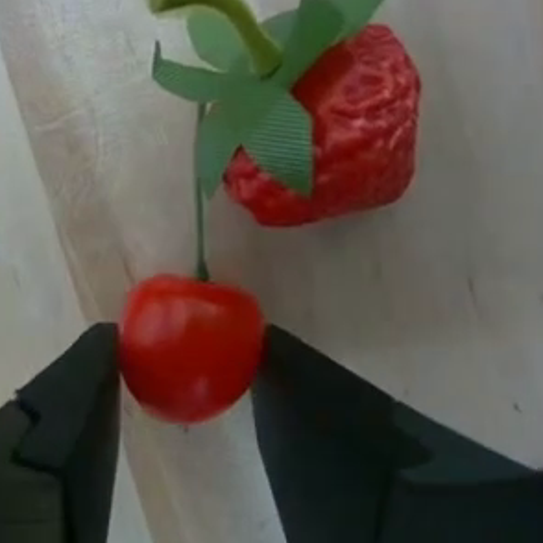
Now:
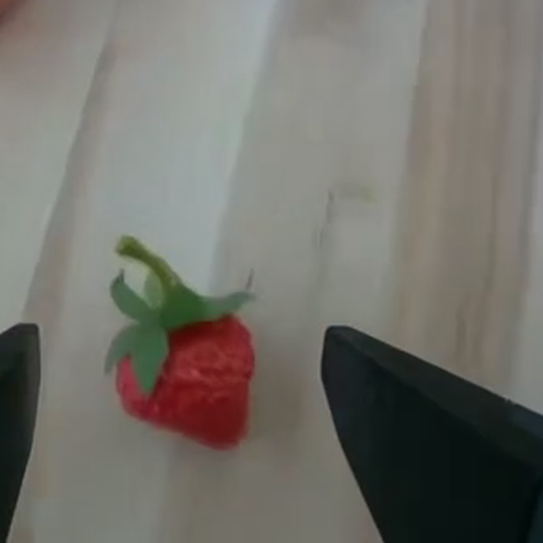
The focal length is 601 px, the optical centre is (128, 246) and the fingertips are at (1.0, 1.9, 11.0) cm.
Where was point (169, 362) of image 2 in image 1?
[317, 128]
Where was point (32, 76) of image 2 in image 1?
out of view
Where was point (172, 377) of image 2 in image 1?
[329, 146]
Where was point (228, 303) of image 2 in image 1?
out of view
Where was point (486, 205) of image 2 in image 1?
out of view
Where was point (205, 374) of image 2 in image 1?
[374, 115]
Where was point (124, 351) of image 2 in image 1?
[228, 150]
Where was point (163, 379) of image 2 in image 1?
[319, 156]
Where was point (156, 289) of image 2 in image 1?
[229, 41]
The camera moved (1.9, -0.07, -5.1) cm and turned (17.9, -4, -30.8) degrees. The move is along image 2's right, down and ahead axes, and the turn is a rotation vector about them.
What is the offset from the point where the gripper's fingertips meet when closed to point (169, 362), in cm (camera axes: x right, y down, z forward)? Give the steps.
Same point in image 1: (317, 128)
Lens distortion: small
Corrected for the turn = (317, 128) rotated by (-17.9, 4, 30.8) degrees = (350, 438)
Shift in x = 350 - 169 = 181 px
Pixels from centre = 350 - 128 = 222 px
Depth = (focal length · move right - pixels from centre · move ahead) / shift = (601 · 1.9 - 222 · (-5.1)) / 181 = (1141.9 - (-1132.2)) / 181 = 2274.1 / 181 = 12.6 cm
Right of the camera = (x - centre x) · depth / focal length = (169 - 128) · 12.6 / 601 = 0.9 cm
Down from the camera = (y - centre y) · depth / focal length = (362 - 246) · 12.6 / 601 = 2.4 cm
From the fingertips = (right, down, depth) - fingertips = (0.9, 2.4, 12.6) - (1.0, 1.9, 11.0) = (-0.1, 0.5, 1.6) cm
Would closing now pinch that exact spot? maybe
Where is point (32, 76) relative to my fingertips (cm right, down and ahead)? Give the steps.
Same point in image 1: out of view, so can't triangulate
Estimated depth ≈ 17.8 cm
Right of the camera = (x - centre x) · depth / focal length = (32 - 128) · 17.8 / 601 = -2.8 cm
Down from the camera = (y - centre y) · depth / focal length = (76 - 246) · 17.8 / 601 = -5.0 cm
From the fingertips = (right, down, depth) - fingertips = (-2.8, -5.0, 17.8) - (1.0, 1.9, 11.0) = (-3.8, -6.9, 6.8) cm
Would closing now pinch that exact spot? no
